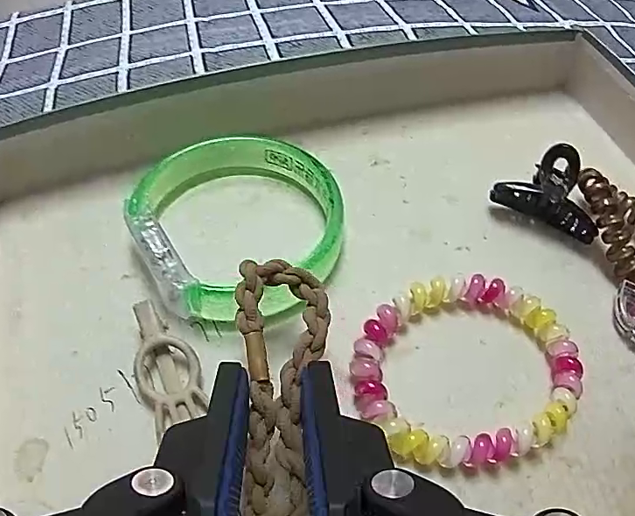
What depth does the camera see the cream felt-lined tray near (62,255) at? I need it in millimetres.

That's 181 millimetres.

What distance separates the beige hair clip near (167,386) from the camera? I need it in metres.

The beige hair clip near (167,386) sits about 0.149 metres away.

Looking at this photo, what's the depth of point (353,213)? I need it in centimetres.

About 19.6 centimetres.

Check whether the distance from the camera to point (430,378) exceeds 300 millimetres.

No.

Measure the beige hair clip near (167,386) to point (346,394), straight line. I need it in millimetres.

Around 52 millimetres.

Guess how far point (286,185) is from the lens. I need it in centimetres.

Close to 20.2 centimetres.

